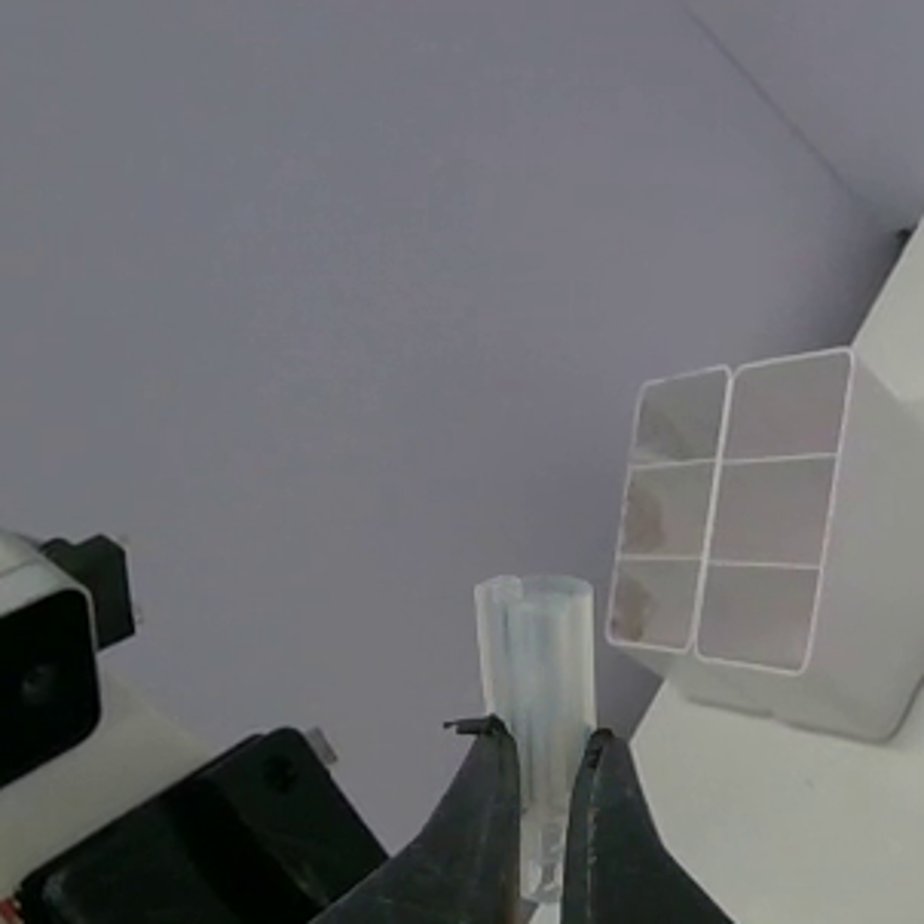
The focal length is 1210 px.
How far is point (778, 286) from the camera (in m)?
0.879
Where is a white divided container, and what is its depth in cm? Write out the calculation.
Location: (852, 530)
Edges: (821, 728), (875, 377)
Size in pixels = sqrt((875 - 821)^2 + (728 - 377)^2) = 355 px
Real size ≈ 17.7 cm
Distance = focal length * real size / size in pixels = 1210 * 17.7 / 355 = 60.3 cm
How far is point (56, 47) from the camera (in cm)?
62.7
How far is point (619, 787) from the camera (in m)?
0.124
